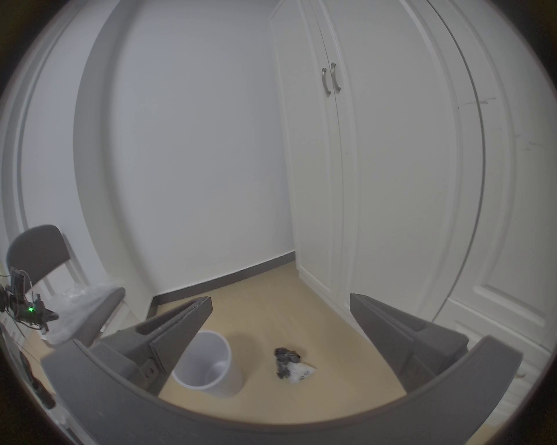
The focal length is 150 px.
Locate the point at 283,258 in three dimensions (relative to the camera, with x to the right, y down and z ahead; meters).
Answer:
(0.038, 0.284, 1.203)

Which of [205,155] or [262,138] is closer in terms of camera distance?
[205,155]

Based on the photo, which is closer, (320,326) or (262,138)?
(320,326)

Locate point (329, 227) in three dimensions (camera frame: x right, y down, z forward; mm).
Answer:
(212, 16, 615)

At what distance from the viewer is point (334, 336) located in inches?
23.45

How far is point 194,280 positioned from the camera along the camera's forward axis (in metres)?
0.92

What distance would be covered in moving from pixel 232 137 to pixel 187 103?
1.146 ft

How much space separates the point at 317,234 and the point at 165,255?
923 millimetres

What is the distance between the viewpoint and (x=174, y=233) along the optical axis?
2.644ft

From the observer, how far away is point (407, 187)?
11.71 inches

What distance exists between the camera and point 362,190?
16.81 inches

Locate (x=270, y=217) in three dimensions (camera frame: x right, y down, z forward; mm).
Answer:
(-62, -40, 1067)

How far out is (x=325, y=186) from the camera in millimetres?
574

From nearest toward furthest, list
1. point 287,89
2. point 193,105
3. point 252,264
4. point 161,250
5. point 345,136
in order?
1. point 345,136
2. point 287,89
3. point 193,105
4. point 161,250
5. point 252,264

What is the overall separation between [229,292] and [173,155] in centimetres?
94.7

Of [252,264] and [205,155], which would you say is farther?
[252,264]

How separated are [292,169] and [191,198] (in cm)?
60.4

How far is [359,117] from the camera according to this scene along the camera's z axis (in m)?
0.35

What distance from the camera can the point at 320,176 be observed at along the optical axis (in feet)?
1.92

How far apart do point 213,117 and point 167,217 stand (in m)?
0.65

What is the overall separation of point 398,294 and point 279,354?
0.46 meters

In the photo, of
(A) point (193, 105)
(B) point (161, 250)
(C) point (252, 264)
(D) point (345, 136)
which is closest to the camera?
(D) point (345, 136)

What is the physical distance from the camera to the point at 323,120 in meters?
0.47
